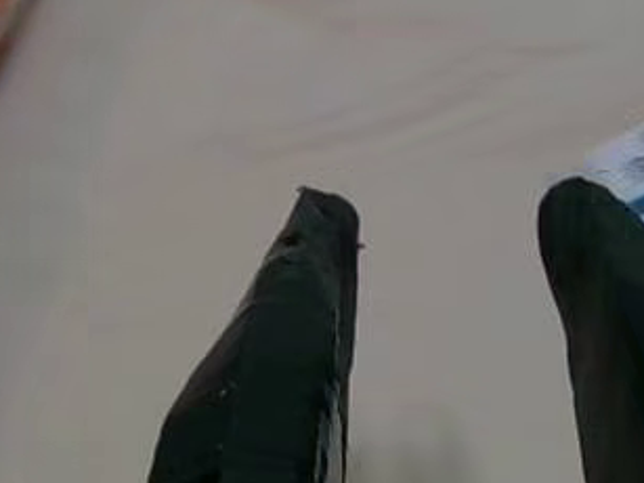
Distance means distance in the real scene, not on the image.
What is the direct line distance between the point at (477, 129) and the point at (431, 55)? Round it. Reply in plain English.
The point at (477, 129) and the point at (431, 55) sit about 6 cm from each other.
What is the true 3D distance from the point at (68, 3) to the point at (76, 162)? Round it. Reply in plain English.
Going straight from the point at (68, 3) to the point at (76, 162) covers 15 cm.
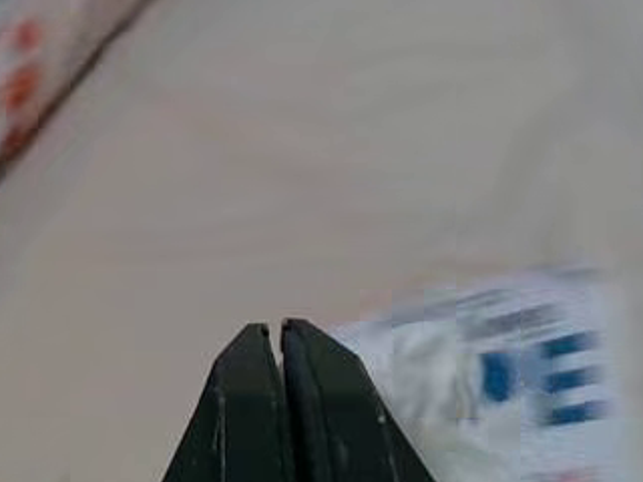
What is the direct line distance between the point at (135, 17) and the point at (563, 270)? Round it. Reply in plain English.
The point at (135, 17) and the point at (563, 270) sit about 54 cm from each other.
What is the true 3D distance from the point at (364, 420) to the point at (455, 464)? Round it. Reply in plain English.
Going straight from the point at (364, 420) to the point at (455, 464) covers 30 cm.
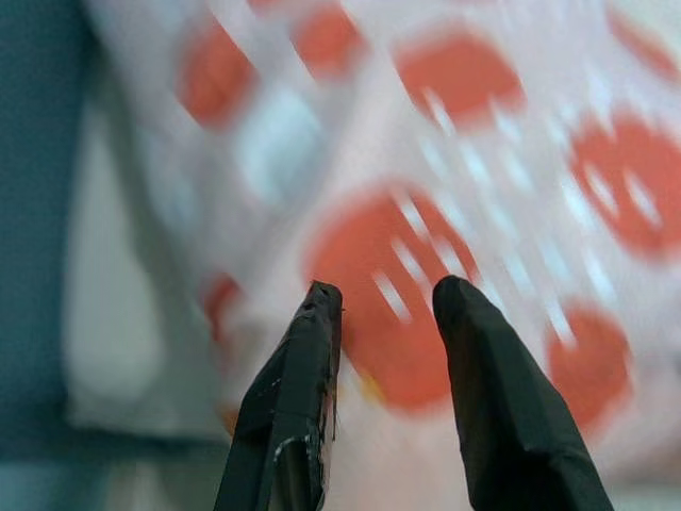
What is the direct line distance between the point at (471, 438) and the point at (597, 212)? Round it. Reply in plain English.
The point at (471, 438) and the point at (597, 212) sit about 13 cm from each other.
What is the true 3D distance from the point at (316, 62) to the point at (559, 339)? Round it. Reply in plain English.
Going straight from the point at (316, 62) to the point at (559, 339) covers 16 cm.
